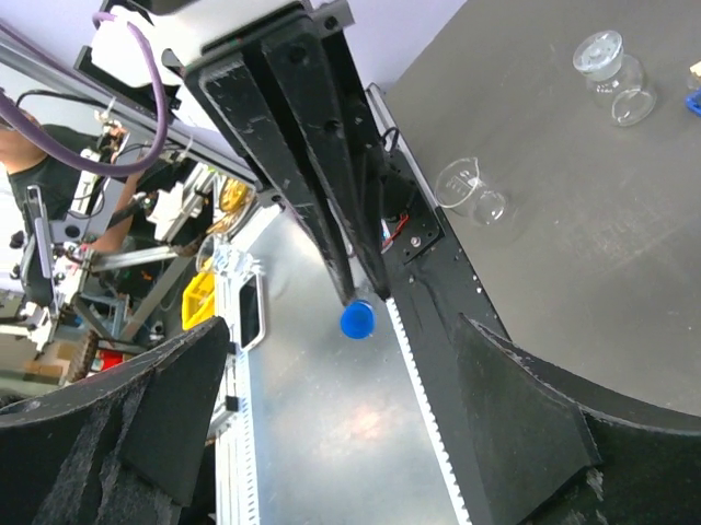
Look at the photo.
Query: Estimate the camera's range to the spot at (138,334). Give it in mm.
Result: 3696 mm.
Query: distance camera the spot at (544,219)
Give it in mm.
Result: 451 mm, roughly.
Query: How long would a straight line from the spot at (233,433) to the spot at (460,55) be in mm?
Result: Roughly 738 mm.
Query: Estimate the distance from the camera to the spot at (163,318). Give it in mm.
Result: Estimated at 3669 mm.
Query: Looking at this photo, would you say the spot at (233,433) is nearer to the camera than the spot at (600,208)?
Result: Nope.
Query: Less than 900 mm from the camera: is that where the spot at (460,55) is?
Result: Yep.
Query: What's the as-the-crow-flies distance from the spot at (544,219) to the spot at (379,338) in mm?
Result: 254 mm
